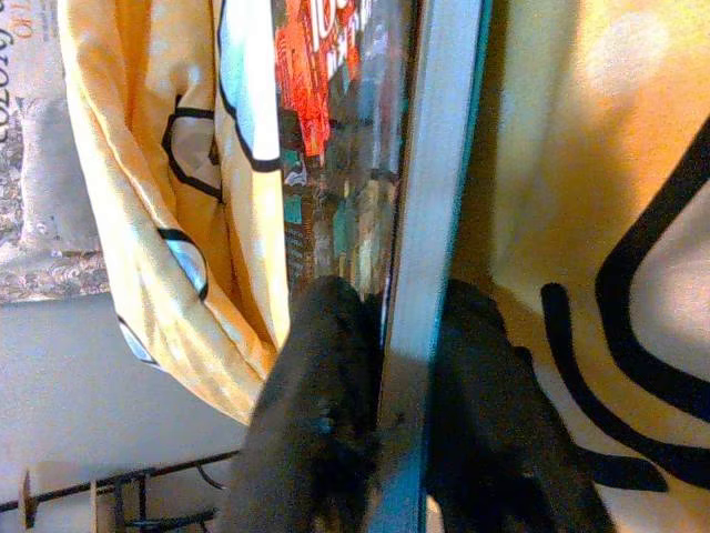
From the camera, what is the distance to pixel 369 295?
0.263 ft

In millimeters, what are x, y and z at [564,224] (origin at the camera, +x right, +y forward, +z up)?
(38, 83, 7)

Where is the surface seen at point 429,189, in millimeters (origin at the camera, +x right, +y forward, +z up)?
(11, 69, 11)

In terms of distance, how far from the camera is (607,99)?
72 mm

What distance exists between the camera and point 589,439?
0.306 ft

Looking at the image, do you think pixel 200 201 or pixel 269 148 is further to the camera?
pixel 200 201

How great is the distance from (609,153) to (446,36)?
0.034 m

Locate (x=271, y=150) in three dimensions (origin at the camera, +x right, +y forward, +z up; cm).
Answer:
(-4.0, 20.6, 5.1)

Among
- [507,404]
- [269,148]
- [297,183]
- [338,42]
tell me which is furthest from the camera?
[269,148]

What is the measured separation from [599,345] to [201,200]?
0.258 metres

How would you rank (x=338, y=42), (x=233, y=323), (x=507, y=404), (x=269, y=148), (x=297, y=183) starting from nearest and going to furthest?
(x=507, y=404) < (x=338, y=42) < (x=297, y=183) < (x=269, y=148) < (x=233, y=323)

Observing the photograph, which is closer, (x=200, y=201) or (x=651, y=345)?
(x=651, y=345)

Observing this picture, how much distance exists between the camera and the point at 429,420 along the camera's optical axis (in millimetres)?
73

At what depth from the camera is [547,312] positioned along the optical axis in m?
0.086

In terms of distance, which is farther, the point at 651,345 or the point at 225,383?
the point at 225,383

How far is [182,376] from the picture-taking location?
259 mm

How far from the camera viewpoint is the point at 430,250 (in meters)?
0.070

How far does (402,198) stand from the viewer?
0.069 m

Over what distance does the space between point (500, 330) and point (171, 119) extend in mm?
256

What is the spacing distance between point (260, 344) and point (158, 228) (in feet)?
0.271

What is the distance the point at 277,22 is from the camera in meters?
0.171

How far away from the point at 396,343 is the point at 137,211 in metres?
0.206

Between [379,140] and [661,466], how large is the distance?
0.258 feet
